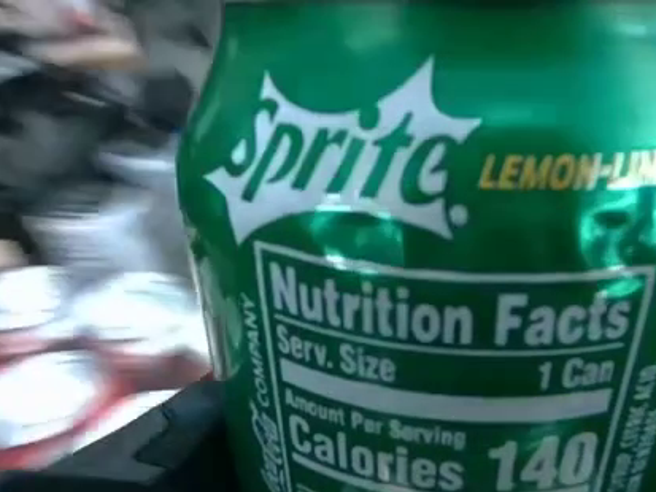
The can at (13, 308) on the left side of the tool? Yep
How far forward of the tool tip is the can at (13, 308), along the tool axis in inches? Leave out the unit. 6.5
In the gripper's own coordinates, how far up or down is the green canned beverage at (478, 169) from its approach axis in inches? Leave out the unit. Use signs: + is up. 1.9
